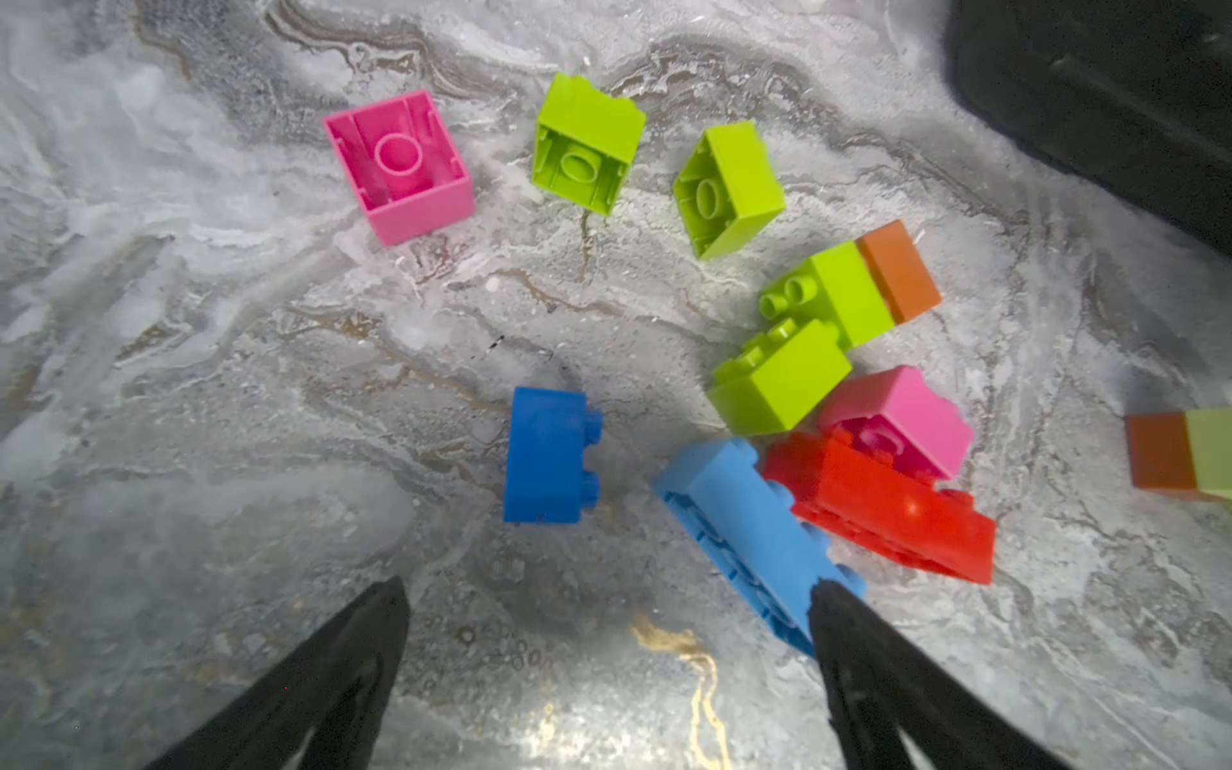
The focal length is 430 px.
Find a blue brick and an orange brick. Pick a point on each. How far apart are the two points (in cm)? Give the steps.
Blue brick: at (549, 487), depth ≈ 10.9 cm
Orange brick: at (896, 265), depth ≈ 15.0 cm
Offset across the image ≈ 13.1 cm
Depth offset = 15.0 - 10.9 = 4.1 cm
Straight-line distance = sqrt(offset across the image^2 + depth offset^2) = sqrt(13.1^2 + 4.1^2) = 13.7 cm
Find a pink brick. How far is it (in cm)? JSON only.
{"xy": [391, 140], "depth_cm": 12.9}
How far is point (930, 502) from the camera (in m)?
0.133
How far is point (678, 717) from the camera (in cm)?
13.4
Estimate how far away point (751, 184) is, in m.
0.144
